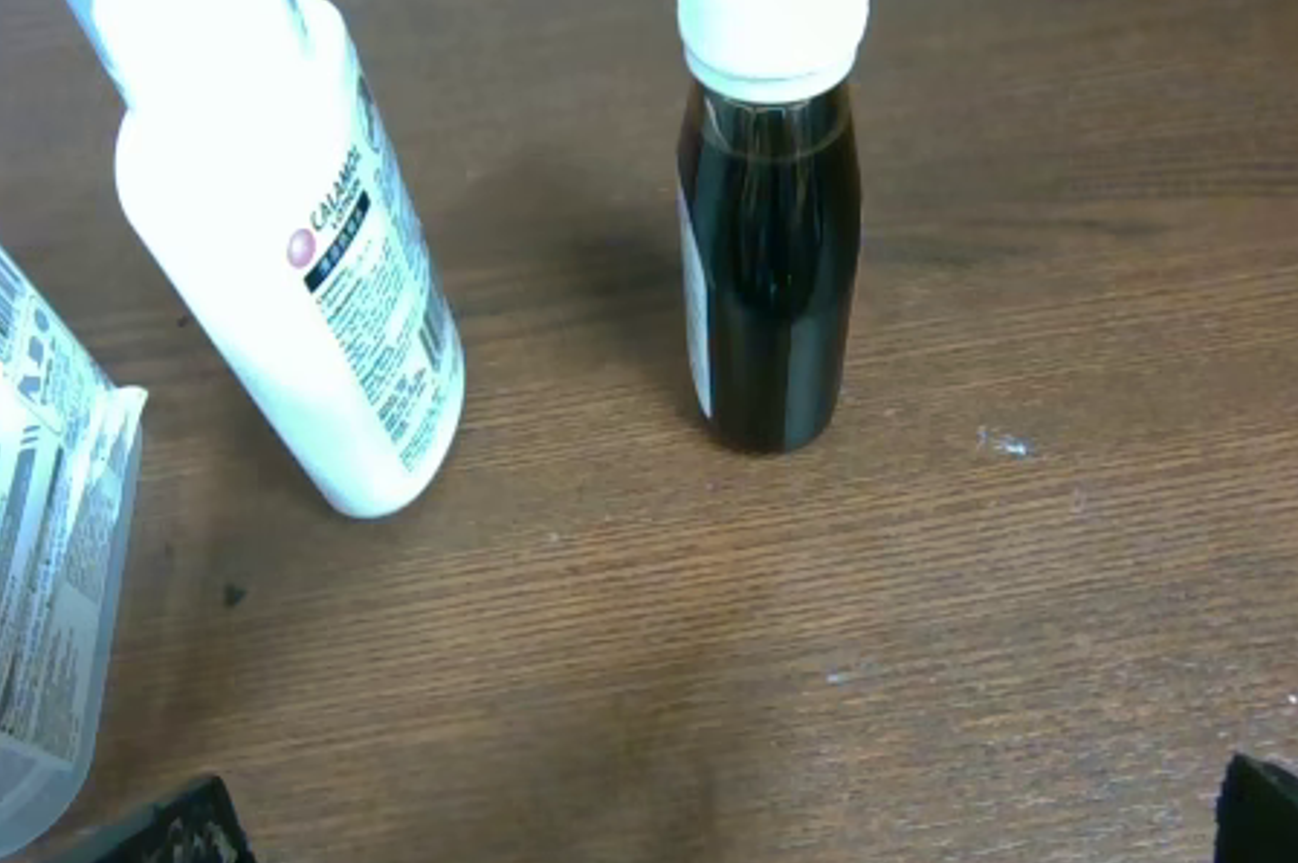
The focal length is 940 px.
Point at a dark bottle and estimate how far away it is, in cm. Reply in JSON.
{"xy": [772, 21], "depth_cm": 14.1}
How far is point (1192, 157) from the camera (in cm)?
27.3
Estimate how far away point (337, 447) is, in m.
0.192
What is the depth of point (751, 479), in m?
0.223
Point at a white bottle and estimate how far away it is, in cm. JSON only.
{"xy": [265, 198], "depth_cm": 14.6}
